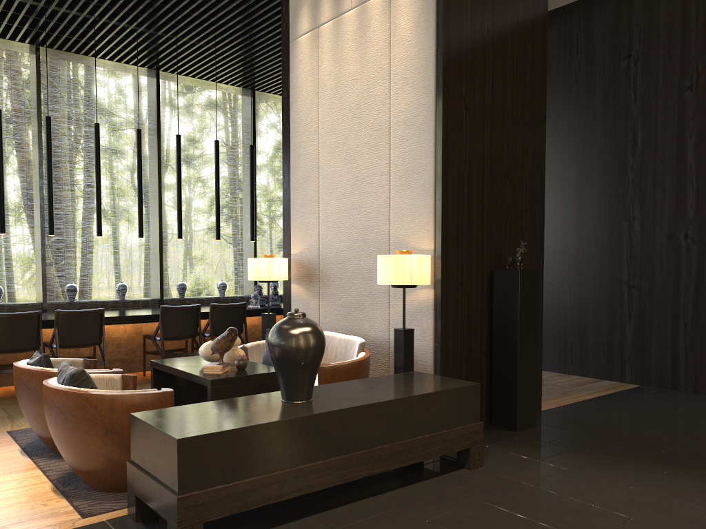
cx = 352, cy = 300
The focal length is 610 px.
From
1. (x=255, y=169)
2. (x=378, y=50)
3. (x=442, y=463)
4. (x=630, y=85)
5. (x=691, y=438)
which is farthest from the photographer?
(x=255, y=169)

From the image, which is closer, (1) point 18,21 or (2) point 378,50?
(2) point 378,50

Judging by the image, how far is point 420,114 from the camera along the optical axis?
4518 millimetres

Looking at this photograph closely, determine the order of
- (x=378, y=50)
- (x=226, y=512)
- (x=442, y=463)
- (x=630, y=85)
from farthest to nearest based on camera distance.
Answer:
(x=630, y=85), (x=378, y=50), (x=442, y=463), (x=226, y=512)

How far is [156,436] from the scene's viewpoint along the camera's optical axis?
272 centimetres

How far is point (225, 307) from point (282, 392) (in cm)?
389

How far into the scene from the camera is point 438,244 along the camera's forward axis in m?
4.40

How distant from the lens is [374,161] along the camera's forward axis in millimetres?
4936

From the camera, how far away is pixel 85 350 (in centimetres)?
681

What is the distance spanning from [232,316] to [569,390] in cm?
376

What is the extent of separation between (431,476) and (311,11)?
4.23 meters

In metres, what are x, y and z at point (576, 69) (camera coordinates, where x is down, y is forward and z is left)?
(-2.58, 6.79, -2.48)

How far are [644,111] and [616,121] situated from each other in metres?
0.31

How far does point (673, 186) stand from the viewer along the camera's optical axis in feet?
19.8

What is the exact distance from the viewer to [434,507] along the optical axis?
312 cm

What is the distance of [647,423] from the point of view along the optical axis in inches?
189

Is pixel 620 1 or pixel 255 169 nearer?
pixel 620 1

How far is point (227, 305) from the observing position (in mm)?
6953

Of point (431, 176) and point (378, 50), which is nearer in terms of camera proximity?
point (431, 176)

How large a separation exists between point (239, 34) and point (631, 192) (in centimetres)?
478

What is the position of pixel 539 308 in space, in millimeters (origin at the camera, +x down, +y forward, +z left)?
(70, 5151, -1574)

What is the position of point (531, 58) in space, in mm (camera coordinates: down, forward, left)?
(-1961, 4933, -1440)

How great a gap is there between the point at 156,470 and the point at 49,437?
5.41 feet
